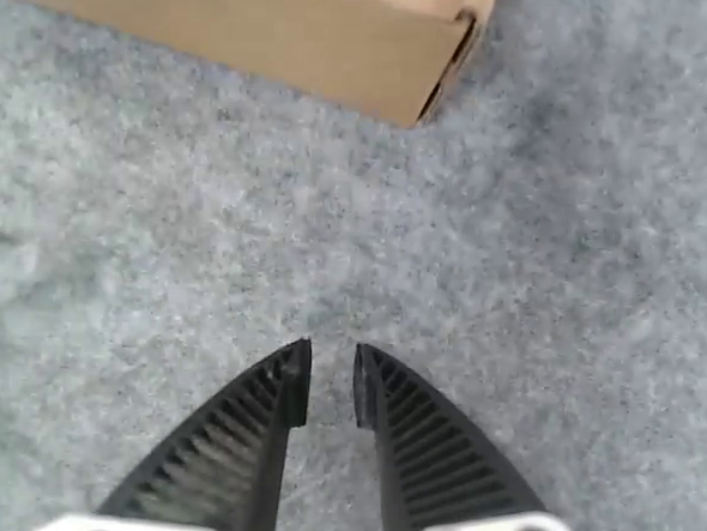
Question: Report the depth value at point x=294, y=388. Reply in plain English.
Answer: About 0.120 m from the camera.

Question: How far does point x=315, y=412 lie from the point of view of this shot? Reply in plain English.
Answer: It's 0.163 m away.

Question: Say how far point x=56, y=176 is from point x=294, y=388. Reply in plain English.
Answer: Looks like 0.114 m.

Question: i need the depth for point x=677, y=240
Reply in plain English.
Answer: Around 0.174 m.

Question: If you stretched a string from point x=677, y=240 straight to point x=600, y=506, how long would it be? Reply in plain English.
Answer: ~0.088 m

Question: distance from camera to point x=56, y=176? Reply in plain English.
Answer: Maybe 0.177 m.

